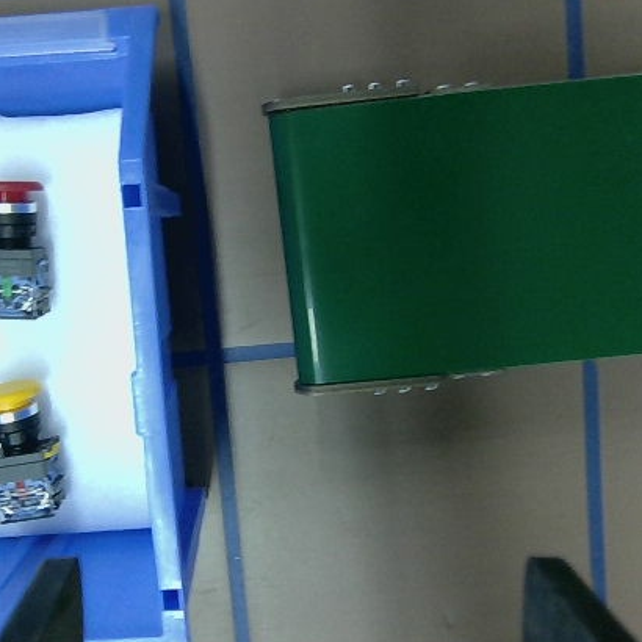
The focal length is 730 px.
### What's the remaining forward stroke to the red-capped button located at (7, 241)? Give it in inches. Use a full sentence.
Depth-wise, along the approach, the red-capped button located at (7, 241) lies in front of the fingers by 10 inches.

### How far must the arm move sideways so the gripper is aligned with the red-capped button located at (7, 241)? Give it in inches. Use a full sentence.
The lateral move that lines the hand up with the red-capped button located at (7, 241) is 6 inches left.

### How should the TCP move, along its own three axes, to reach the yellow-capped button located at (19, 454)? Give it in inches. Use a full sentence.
The TCP reaches the yellow-capped button located at (19, 454) after a tool-frame translation of 6 inches left, 2 inches down and 10 inches forward.

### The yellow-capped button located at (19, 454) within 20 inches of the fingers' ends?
yes

